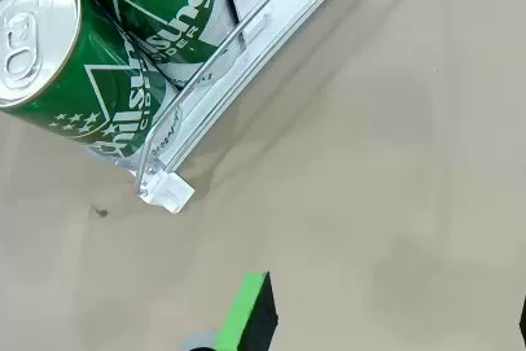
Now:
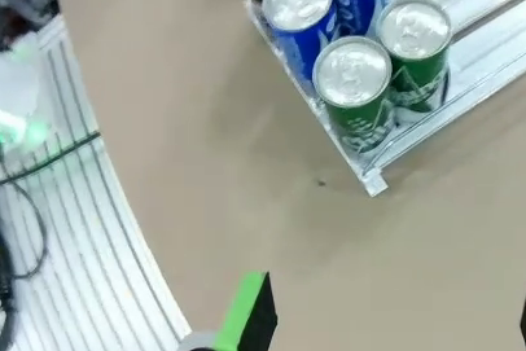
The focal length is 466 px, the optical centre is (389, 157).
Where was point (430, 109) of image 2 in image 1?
[213, 51]
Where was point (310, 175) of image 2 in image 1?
[85, 207]
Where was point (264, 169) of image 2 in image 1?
[31, 212]
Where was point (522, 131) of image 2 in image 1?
[378, 47]
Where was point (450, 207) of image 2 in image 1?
[295, 195]
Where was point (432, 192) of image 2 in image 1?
[261, 179]
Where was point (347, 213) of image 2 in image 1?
[150, 246]
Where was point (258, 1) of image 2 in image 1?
out of view
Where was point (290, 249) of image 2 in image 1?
[96, 319]
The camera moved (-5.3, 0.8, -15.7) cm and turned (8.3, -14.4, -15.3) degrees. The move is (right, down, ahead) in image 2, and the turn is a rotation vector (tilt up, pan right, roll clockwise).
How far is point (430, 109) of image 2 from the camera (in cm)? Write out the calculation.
In image 1: (213, 51)
Lens distortion: too large to triangulate
Depth by eye ≈ 40.3 cm
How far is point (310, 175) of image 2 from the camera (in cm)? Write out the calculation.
In image 1: (85, 207)
Lens distortion: too large to triangulate
Depth by eye ≈ 43.6 cm
